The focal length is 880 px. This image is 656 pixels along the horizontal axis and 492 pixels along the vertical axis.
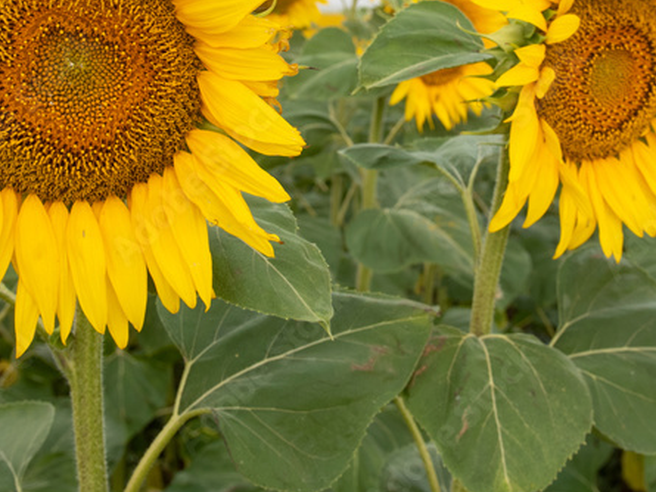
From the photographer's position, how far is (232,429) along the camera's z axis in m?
1.42

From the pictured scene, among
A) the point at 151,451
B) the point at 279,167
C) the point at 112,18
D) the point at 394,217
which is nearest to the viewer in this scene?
the point at 112,18

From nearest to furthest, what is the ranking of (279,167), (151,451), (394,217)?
1. (151,451)
2. (394,217)
3. (279,167)

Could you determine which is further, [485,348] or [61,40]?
[485,348]

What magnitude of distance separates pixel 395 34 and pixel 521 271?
4.77 feet

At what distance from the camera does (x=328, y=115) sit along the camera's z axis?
283 cm

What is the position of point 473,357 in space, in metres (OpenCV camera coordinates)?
(0.24, 0.18, 1.47)

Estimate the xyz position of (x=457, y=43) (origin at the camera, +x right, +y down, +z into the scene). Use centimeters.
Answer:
(21, -33, 141)

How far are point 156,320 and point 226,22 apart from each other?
130cm

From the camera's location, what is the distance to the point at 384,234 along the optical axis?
7.89ft

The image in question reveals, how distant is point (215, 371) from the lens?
1505 millimetres

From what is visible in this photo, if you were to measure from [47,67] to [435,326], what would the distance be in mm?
769

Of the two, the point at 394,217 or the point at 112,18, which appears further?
the point at 394,217

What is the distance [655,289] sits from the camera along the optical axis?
174cm

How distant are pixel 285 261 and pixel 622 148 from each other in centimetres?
74

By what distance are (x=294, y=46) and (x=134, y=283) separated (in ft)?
9.75

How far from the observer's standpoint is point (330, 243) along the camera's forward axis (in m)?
2.65

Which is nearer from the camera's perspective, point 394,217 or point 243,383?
point 243,383

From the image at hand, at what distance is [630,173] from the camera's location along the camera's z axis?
1.65 m

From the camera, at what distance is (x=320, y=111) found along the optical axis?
2824 millimetres

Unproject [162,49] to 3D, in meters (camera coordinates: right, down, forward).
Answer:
(-0.23, -0.28, 1.22)

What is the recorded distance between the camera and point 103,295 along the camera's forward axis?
1.27m

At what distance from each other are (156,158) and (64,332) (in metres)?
0.28
